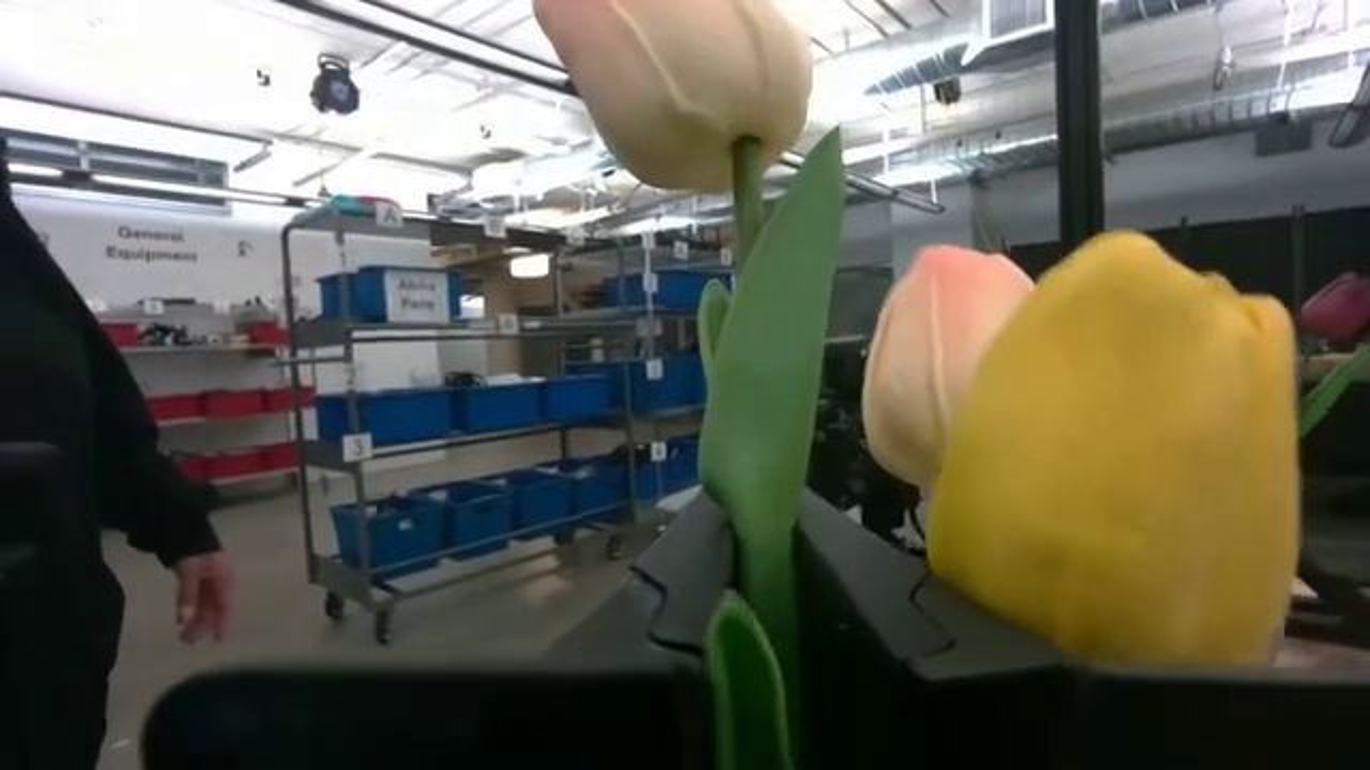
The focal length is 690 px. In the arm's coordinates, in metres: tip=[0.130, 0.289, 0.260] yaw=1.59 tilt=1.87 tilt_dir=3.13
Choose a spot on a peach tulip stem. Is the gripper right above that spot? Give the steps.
Peach tulip stem: pixel (748, 428)
Spot straight below the gripper: (755, 505)
Offset right in the picture ≈ -0.001 m
Offset up in the picture ≈ -0.017 m, after correcting for the viewing angle (in raw pixels, the point is above the landing spot)
Picture right, in the arm's axes = (cos(yaw), sin(yaw)) = (cos(1.59), sin(1.59)) = (-0.019, 1.000)
Picture up, in the arm's axes = (-sin(yaw), cos(yaw)) = (-1.000, -0.019)
Move = offset right × picture right + offset up × picture up = -0.001 × (-0.019, 1.000) + (-0.017) × (-1.000, -0.019) = (0.017, -0.001) m
Target = tip + move = (0.130, 0.289) + (0.017, -0.001) = (0.147, 0.288) m
Length of the move = √(0.017² + (-0.001)²) = 0.017 m
Lined up (within 0.02 m)? 0.017 < 0.02, so yes
